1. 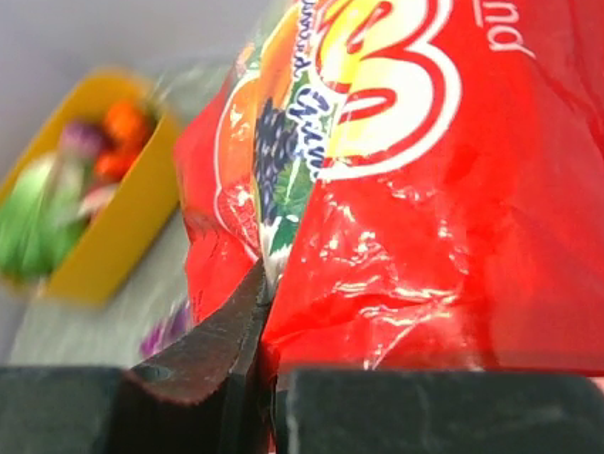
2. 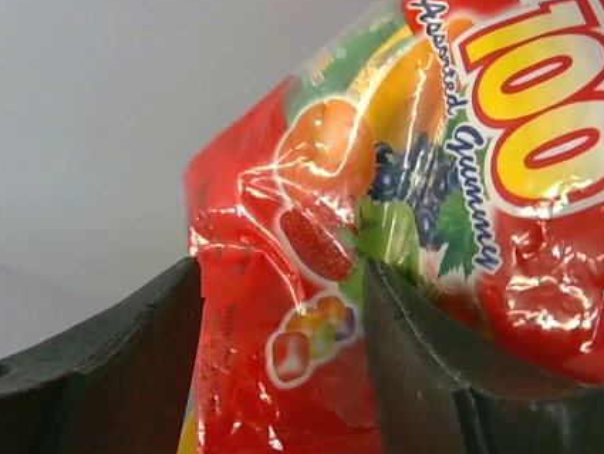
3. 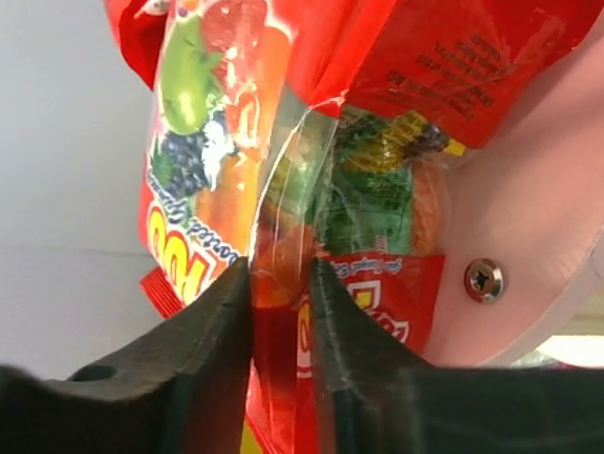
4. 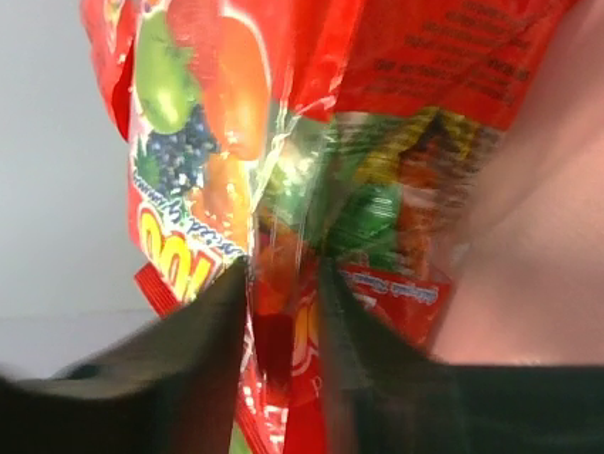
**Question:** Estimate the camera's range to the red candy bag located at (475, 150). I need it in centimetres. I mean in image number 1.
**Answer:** Its depth is about 8.2 cm.

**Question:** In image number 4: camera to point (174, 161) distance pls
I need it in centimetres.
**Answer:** Roughly 16.0 cm from the viewpoint.

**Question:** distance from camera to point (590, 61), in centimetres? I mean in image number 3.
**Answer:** Maybe 14.1 cm.

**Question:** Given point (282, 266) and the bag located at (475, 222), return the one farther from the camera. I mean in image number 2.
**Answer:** Farther: point (282, 266)

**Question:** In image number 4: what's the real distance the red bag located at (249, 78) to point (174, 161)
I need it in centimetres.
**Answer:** 5.0 cm

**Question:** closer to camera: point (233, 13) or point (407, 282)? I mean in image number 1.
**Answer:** Point (407, 282) sits closer.

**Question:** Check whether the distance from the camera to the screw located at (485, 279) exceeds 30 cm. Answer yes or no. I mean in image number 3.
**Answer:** no

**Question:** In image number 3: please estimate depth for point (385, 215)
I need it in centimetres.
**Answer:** About 15.4 cm from the camera.

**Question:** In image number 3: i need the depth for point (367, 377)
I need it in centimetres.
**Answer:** Its depth is about 7.4 cm.

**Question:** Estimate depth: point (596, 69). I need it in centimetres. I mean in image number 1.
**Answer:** About 9.1 cm.

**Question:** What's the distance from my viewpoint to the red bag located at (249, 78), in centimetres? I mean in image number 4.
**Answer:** I'd estimate 11.9 cm.

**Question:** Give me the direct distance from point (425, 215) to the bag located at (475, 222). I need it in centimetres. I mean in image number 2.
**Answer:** My estimate is 1.5 cm.

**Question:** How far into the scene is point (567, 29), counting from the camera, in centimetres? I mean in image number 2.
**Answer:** I'd say 11.9 cm.

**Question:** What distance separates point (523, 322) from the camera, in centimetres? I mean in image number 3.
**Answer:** Roughly 14.9 cm.

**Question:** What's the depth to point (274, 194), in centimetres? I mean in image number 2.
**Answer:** It's 16.7 cm away.

